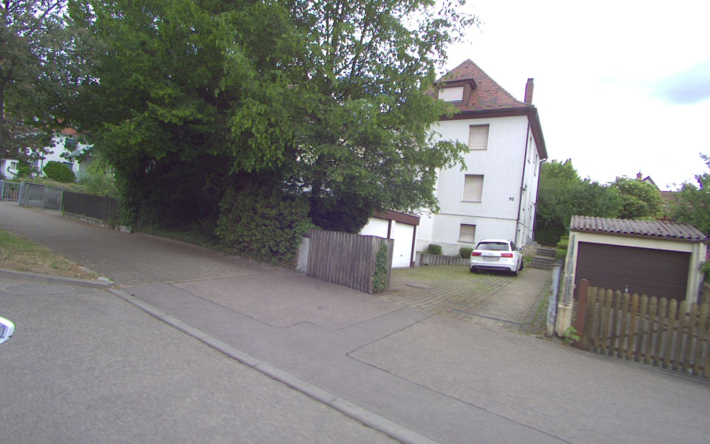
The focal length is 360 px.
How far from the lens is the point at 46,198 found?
1857 cm

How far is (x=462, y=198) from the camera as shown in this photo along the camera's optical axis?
21.5m

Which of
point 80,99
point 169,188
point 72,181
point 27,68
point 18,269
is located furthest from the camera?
point 72,181

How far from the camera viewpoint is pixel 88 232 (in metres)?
12.2

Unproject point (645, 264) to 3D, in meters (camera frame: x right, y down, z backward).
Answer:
(9.25, 1.01, -11.68)

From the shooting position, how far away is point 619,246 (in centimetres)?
1208

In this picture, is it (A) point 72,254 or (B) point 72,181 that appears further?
(B) point 72,181

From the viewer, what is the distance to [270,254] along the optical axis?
372 inches

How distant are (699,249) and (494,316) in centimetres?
827

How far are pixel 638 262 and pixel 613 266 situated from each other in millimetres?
690

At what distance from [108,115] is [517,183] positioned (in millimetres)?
18534

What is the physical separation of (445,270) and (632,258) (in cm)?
697

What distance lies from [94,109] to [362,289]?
334 inches

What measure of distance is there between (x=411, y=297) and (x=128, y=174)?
10.0m

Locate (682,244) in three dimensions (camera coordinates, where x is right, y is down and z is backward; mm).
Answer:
(9922, 359, -11098)

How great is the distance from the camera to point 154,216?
1331cm

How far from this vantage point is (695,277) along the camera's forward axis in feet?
35.6

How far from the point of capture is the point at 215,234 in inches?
475

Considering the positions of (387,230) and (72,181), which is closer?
(387,230)

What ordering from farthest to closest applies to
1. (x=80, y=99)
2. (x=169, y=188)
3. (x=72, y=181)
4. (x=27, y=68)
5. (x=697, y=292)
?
(x=72, y=181)
(x=169, y=188)
(x=697, y=292)
(x=80, y=99)
(x=27, y=68)

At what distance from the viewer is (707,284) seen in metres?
10.5

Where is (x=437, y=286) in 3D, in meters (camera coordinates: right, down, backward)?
(2.34, 1.52, -10.52)

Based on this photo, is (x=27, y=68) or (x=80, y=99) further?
(x=80, y=99)
